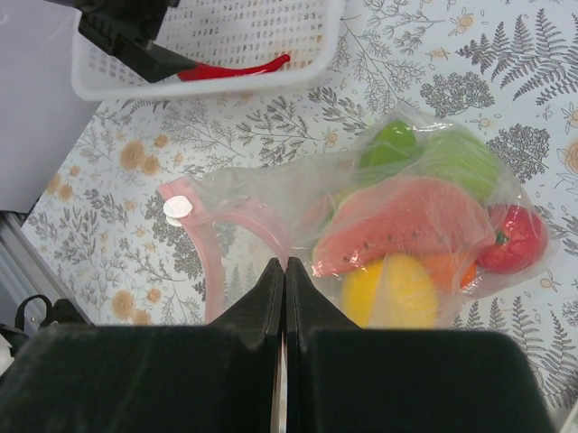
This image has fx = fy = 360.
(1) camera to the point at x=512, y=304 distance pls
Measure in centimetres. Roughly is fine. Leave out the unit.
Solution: 34
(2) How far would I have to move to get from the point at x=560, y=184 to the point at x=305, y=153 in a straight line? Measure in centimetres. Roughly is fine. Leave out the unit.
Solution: 26
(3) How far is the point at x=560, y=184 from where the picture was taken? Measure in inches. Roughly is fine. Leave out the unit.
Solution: 13
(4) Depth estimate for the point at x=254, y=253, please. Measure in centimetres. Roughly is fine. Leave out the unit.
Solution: 44
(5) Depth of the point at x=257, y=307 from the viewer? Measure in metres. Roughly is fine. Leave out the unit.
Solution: 0.09
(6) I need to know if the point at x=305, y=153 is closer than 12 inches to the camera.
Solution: No.
